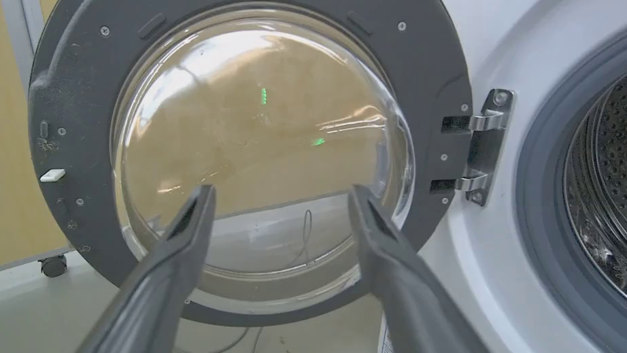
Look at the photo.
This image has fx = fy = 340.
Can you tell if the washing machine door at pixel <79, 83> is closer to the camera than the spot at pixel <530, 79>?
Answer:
Yep.
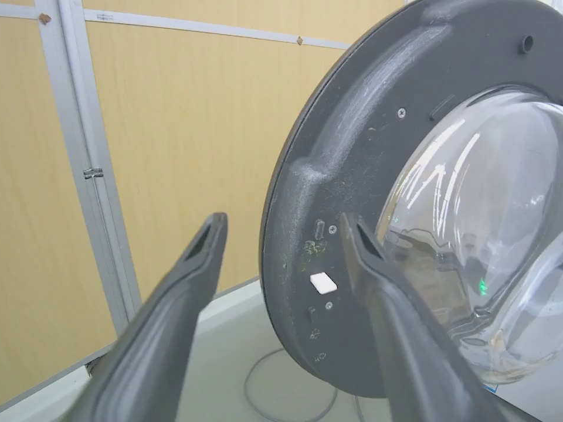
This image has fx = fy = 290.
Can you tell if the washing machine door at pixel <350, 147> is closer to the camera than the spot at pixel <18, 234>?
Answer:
Yep.
